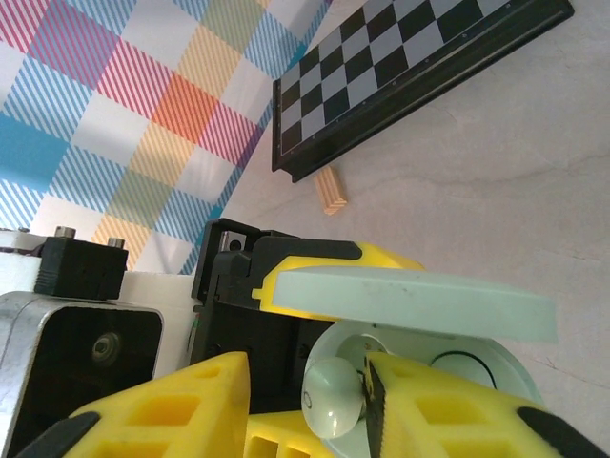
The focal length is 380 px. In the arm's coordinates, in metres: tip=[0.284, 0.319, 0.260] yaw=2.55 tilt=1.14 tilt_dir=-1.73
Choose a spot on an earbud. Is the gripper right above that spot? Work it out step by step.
Earbud: pixel (334, 401)
Where the gripper would land: (315, 373)
Error right in the picture ≈ 0.004 m
Error up in the picture ≈ -0.007 m
Picture right, in the arm's axes = (cos(yaw), sin(yaw)) = (cos(2.55), sin(2.55)) = (-0.830, 0.558)
Picture up, in the arm's axes = (-sin(yaw), cos(yaw)) = (-0.558, -0.830)
Move = error right · picture right + error up · picture up = 0.004 · (-0.830, 0.558) + (-0.007) · (-0.558, -0.830) = (0.001, 0.008) m
New position = tip + move = (0.284, 0.319) + (0.001, 0.008) = (0.285, 0.327) m
Distance to move = √(0.001² + 0.008²) = 0.008 m
Lined up (within 0.02 m)? 0.008 < 0.02, so yes
